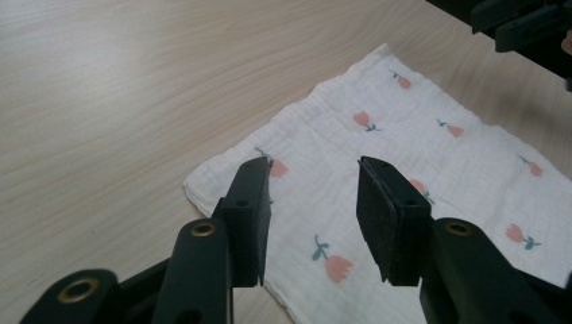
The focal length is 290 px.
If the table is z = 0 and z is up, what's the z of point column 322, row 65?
It's 0.0 centimeters up.
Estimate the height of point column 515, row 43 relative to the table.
Its height is 8.3 centimeters.
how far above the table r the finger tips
I'd estimate 7.3 centimeters.
